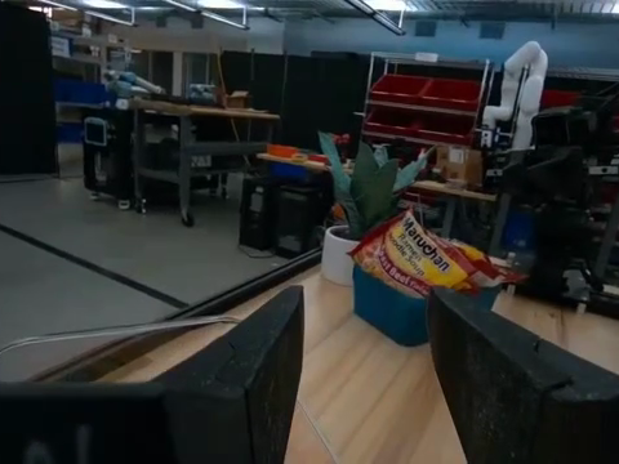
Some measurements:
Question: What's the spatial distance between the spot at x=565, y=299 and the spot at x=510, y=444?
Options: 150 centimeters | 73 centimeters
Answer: 73 centimeters

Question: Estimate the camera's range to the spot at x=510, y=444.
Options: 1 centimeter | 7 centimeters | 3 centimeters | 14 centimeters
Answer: 7 centimeters

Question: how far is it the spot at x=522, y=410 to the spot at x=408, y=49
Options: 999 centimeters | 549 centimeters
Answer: 549 centimeters

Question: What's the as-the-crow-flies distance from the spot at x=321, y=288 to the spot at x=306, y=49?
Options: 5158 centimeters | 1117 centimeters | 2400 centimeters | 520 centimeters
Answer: 520 centimeters

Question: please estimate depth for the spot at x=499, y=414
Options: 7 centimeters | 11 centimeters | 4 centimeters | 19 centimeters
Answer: 7 centimeters

